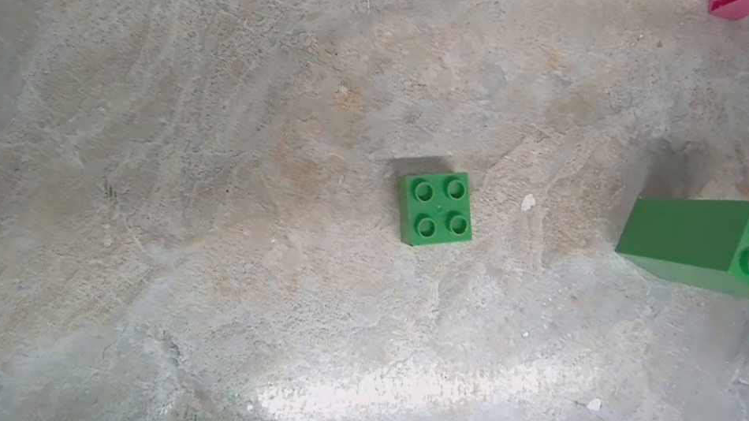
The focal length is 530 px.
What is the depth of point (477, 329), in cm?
27.3
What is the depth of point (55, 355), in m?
0.237
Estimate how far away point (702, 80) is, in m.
0.300
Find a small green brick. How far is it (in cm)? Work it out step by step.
Location: (435, 194)
Opposite edges: (400, 211), (469, 206)
Span in the image = √((469 − 400)² + (211 − 206)²) = 69 px
Physical span ≈ 3.4 cm
Distance = focal length × physical span ÷ span in the image = 530 × 3.4 ÷ 69 = 26.1 cm
